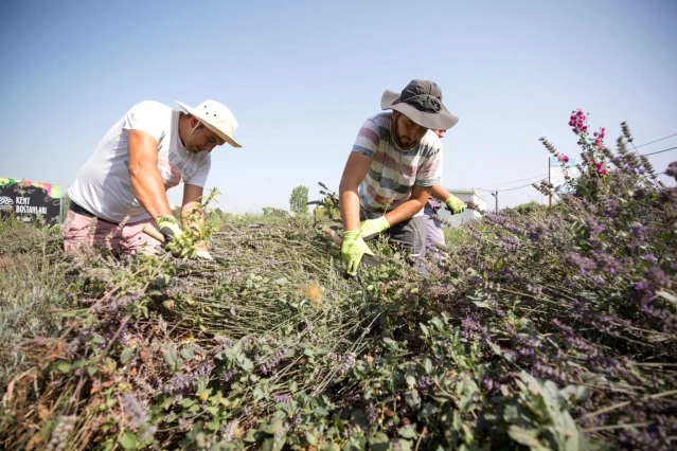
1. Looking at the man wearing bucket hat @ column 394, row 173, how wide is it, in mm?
Best guess: 455 millimetres.
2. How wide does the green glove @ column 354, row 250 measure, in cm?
Somewhere near 13.7 centimetres.
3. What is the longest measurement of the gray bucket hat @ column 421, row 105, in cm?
Maybe 34.8 centimetres.
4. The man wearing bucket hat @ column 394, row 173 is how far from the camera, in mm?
About 2055 millimetres from the camera.
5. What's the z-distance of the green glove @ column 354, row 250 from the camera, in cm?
Roughly 170.7 centimetres from the viewpoint.
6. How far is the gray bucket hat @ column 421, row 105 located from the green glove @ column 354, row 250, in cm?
Roughly 70.9 centimetres in a straight line.
